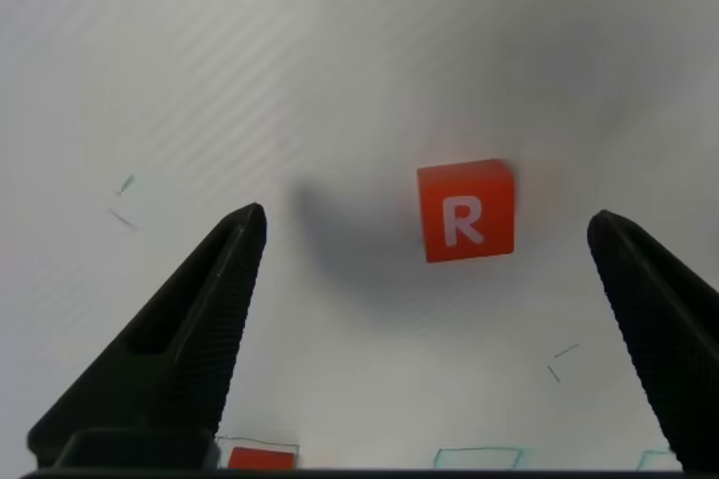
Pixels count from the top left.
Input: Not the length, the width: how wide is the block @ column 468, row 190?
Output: 1.2 inches.
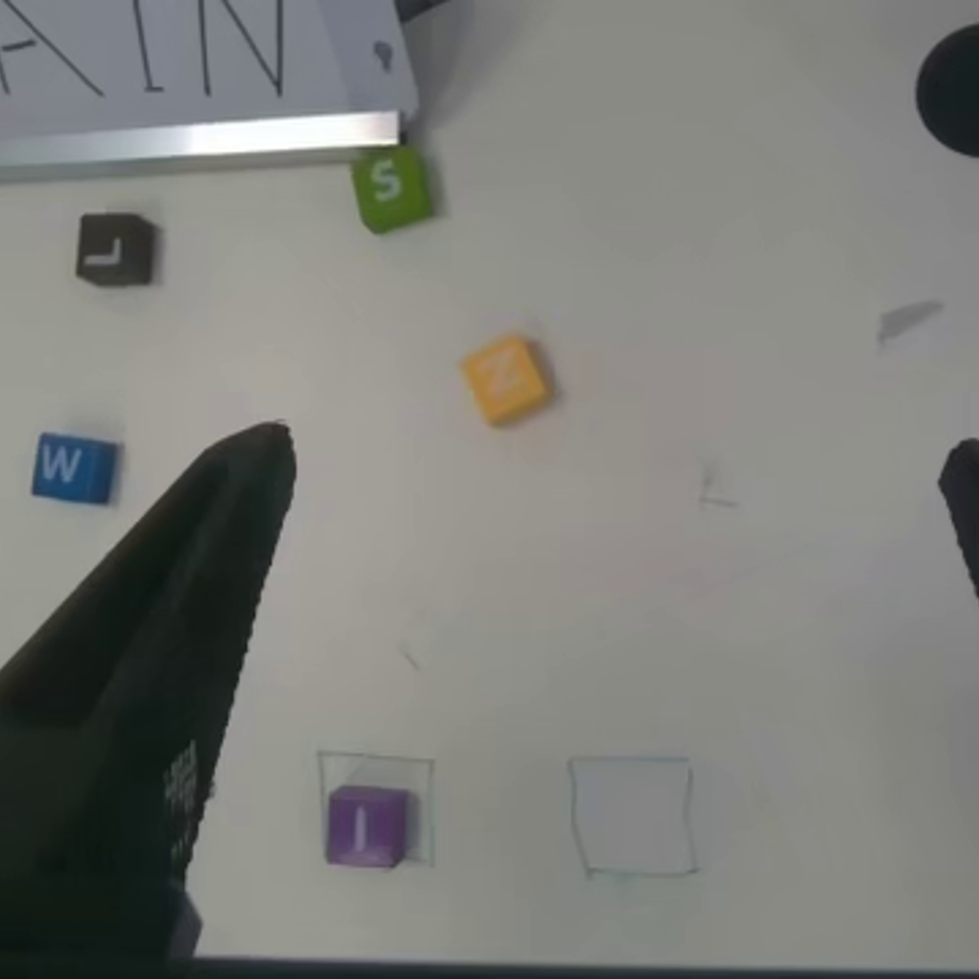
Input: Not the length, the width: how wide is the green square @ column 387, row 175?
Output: 1.2 inches.
